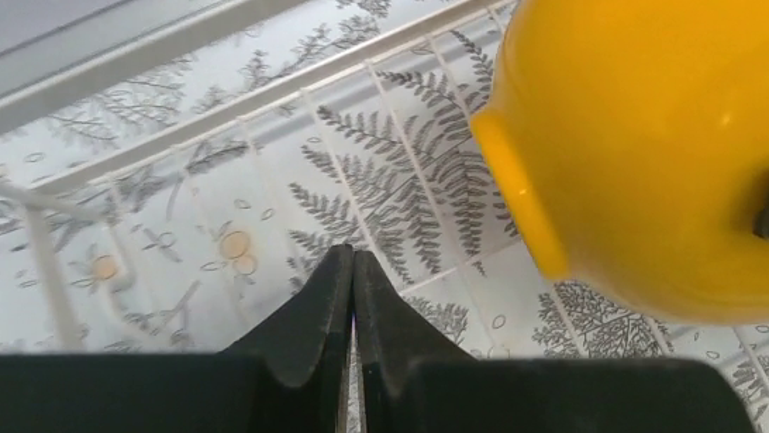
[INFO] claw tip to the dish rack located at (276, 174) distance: 10.6 cm
